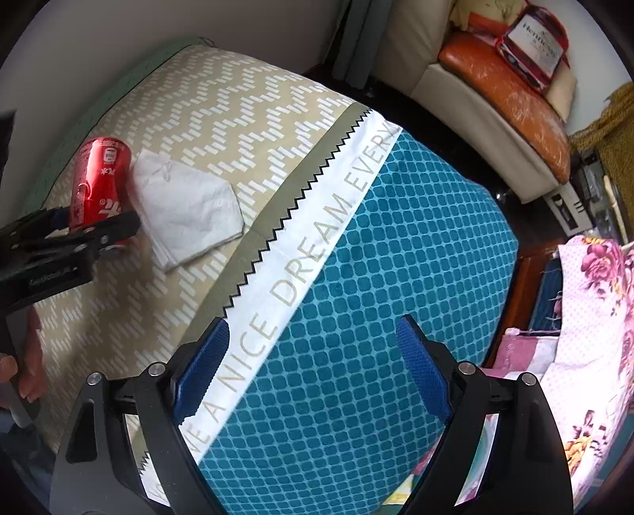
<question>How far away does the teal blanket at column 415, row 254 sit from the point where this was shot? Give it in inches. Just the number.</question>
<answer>7.7</answer>
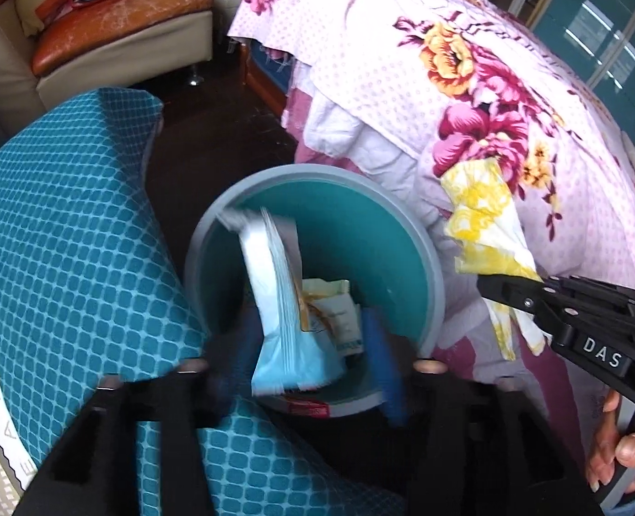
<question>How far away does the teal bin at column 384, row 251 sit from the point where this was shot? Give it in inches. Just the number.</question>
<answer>13.0</answer>
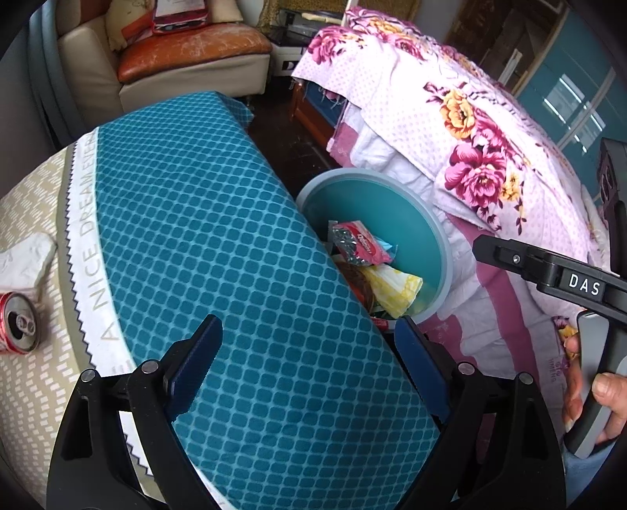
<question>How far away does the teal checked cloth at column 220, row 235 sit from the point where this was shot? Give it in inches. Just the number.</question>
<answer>7.6</answer>
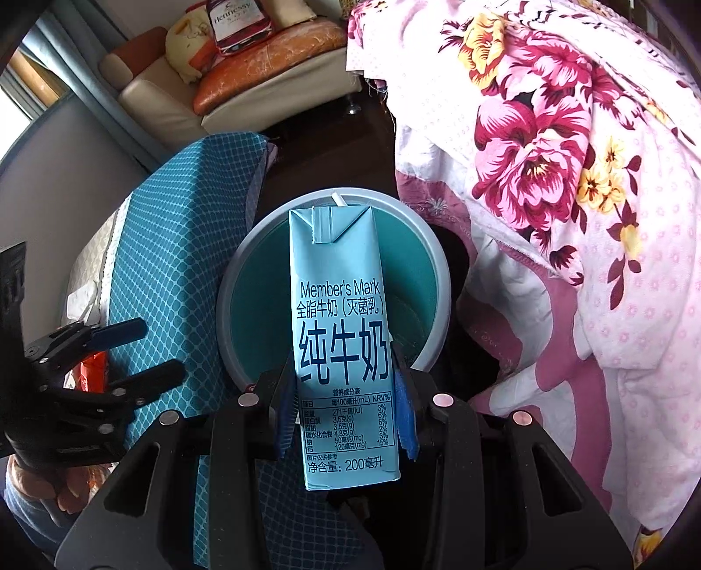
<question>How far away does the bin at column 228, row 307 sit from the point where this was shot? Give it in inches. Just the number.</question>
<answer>10.7</answer>
